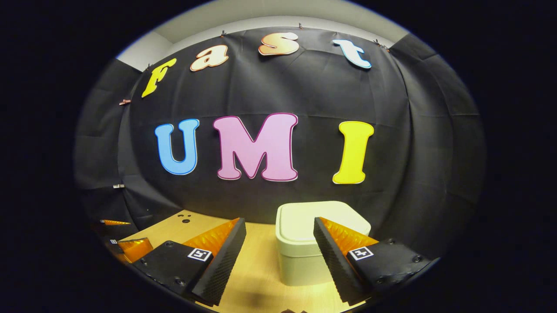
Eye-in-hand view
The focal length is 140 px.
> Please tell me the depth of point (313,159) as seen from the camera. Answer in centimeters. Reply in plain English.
From the lens, point (313,159) is about 55.4 centimeters away.
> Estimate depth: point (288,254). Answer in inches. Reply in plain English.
The distance from the camera to point (288,254) is 8.2 inches.
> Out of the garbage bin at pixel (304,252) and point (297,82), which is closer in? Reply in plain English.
Measured from the camera, the closer of the garbage bin at pixel (304,252) and point (297,82) is the garbage bin at pixel (304,252).
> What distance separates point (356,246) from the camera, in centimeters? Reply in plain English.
In camera coordinates, point (356,246) has a depth of 7.3 centimeters.
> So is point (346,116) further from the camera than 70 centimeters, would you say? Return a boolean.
false
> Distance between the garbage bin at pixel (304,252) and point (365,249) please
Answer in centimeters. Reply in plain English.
Measured point to point, the garbage bin at pixel (304,252) and point (365,249) are 18.9 centimeters apart.
